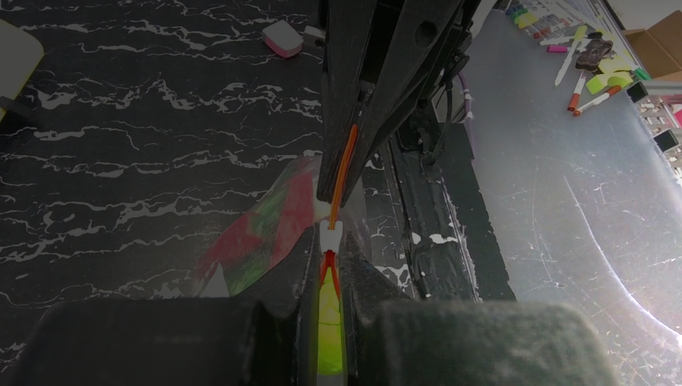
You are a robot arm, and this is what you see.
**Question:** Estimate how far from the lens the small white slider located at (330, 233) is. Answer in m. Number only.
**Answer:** 0.144

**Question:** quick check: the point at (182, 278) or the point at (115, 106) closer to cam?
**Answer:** point at (182, 278)

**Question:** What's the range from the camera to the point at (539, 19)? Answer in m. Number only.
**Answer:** 0.668

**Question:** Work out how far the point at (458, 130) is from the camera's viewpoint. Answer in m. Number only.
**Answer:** 0.530

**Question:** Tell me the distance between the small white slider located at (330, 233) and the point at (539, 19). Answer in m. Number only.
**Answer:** 0.751

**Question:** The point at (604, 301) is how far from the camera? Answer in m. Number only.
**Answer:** 0.459

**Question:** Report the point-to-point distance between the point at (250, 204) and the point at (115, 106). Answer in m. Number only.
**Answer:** 0.219

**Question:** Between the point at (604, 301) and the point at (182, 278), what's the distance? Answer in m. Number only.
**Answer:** 0.535

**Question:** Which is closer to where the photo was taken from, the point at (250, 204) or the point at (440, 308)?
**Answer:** point at (440, 308)

